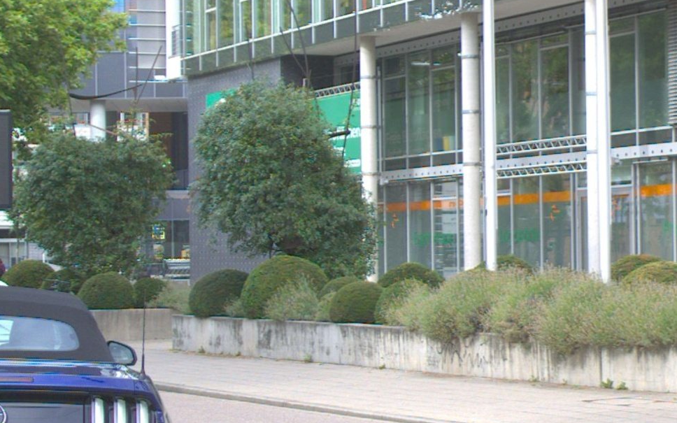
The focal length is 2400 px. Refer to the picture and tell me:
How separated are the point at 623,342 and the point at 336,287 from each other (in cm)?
1170

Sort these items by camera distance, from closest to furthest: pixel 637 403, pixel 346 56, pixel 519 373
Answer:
pixel 637 403 → pixel 519 373 → pixel 346 56

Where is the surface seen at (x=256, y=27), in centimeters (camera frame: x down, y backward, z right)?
(-469, -6167, -211)

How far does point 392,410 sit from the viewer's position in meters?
26.4

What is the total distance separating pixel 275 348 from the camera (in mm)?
37701

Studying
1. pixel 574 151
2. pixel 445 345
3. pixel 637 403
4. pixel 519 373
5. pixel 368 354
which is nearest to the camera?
pixel 637 403

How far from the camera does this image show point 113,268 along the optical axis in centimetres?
4867

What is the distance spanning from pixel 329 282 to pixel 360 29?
18768 millimetres

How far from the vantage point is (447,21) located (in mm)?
50989

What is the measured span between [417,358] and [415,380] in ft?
3.67

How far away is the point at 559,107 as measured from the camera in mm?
49628

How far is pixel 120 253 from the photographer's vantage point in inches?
1924

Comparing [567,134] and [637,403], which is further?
[567,134]

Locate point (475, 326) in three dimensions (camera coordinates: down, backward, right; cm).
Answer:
(143, -2991, 172)

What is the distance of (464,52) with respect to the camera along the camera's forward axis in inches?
2133

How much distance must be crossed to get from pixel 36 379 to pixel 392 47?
1751 inches

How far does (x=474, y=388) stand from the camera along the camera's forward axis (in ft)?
94.6

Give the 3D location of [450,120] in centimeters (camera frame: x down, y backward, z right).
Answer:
(-206, -5470, 255)

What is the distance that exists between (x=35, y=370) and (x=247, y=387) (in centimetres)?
2118

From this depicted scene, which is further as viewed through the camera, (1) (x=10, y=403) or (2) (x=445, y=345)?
(2) (x=445, y=345)

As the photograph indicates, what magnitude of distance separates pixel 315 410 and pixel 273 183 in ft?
37.5

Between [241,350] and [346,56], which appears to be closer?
[241,350]

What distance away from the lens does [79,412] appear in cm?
1022
